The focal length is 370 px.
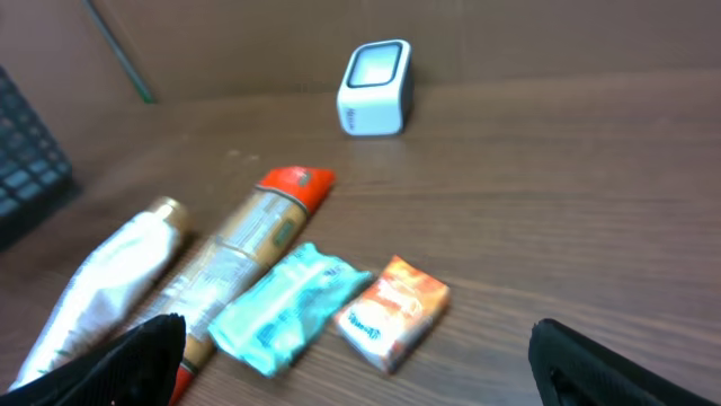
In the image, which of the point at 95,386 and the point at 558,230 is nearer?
the point at 95,386

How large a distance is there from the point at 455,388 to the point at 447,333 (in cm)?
3.9

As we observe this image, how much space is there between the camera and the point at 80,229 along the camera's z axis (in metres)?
0.527

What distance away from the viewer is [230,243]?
34.9 cm

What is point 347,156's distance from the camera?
0.494m

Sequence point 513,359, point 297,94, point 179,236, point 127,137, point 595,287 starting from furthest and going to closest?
point 127,137, point 297,94, point 179,236, point 595,287, point 513,359

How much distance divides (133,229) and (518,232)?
38.2 centimetres

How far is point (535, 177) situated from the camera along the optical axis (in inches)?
14.48

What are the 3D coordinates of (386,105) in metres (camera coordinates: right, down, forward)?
(0.039, -0.125, 0.475)

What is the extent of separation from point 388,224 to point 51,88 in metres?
0.988

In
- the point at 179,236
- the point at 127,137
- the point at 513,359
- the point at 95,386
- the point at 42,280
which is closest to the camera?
the point at 95,386

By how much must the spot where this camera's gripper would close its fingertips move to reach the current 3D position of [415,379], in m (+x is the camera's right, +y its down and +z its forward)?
(0.039, 0.086, 0.152)

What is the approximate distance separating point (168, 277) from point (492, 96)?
0.476 metres

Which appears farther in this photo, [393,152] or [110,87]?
[110,87]

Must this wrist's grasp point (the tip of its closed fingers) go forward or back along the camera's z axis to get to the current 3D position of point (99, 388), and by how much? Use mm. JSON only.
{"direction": "back", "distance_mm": 28}

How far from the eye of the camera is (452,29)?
53.5cm

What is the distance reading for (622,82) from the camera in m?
0.460

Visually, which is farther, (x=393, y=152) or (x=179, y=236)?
(x=393, y=152)

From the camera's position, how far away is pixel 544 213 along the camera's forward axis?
0.328 m

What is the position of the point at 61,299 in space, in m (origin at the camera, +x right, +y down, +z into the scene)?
(-0.338, 0.112, 0.413)

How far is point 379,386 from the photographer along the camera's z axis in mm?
249

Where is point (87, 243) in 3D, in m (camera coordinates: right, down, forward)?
(-0.367, 0.056, 0.492)

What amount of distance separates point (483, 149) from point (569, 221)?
141 mm

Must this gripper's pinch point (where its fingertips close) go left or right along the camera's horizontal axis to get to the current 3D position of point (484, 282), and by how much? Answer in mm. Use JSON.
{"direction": "right", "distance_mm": 102}

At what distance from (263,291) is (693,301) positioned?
303mm

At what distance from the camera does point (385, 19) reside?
56.8 cm

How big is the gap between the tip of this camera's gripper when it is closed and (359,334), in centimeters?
16.7
